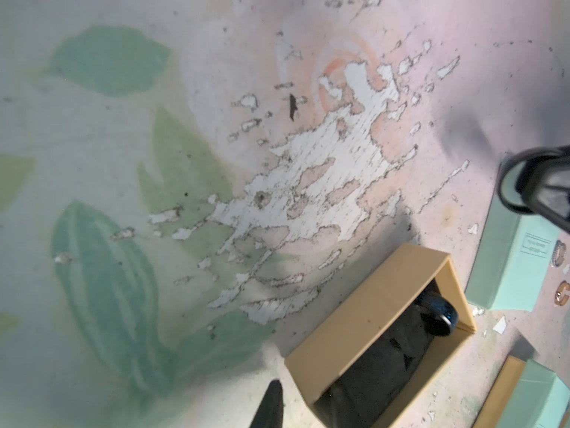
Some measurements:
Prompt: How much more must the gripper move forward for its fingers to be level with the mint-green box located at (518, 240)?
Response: 59 mm

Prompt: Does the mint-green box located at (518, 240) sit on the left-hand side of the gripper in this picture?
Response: no

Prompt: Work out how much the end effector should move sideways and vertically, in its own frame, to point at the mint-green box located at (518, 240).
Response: right by 116 mm, up by 27 mm

